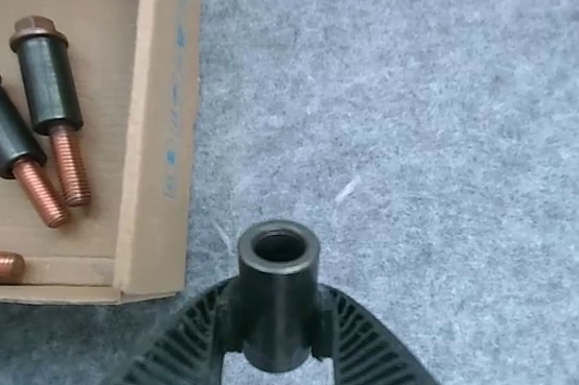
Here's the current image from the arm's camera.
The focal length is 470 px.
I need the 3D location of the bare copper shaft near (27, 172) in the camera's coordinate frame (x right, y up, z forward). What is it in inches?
(-4.1, 0.5, 7.1)
